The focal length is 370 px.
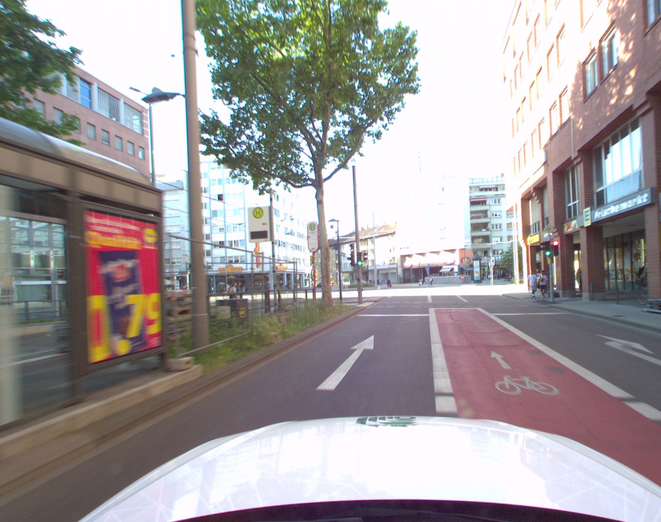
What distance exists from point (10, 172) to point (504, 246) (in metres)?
81.5

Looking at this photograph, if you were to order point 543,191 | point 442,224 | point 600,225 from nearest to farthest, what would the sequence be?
point 600,225
point 543,191
point 442,224

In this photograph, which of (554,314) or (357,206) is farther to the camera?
(357,206)

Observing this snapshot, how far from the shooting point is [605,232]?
19.7 meters

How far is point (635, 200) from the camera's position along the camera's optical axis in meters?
12.1

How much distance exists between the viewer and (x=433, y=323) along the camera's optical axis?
11692 mm

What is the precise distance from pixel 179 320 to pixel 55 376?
66.5 inches

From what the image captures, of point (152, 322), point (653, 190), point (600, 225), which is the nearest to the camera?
point (152, 322)

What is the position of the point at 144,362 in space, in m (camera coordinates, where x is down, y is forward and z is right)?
(1.48, 5.71, -2.66)

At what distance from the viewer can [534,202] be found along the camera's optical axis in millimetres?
26070

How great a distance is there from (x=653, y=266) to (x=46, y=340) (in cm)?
2013

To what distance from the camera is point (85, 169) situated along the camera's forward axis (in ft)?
14.8

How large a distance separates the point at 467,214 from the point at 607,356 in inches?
2937

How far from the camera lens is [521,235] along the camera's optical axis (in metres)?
27.7

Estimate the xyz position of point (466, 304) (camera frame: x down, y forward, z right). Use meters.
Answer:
(2.31, 18.95, 7.44)

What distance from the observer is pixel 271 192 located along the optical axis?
11220mm

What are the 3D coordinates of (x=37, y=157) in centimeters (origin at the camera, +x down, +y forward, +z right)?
(-97, 401, -277)

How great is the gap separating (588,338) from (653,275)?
6.59 m

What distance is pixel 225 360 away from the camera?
660 centimetres

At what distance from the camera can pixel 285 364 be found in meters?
6.76

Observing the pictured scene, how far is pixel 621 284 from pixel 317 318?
20.3m

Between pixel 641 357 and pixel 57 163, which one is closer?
pixel 57 163
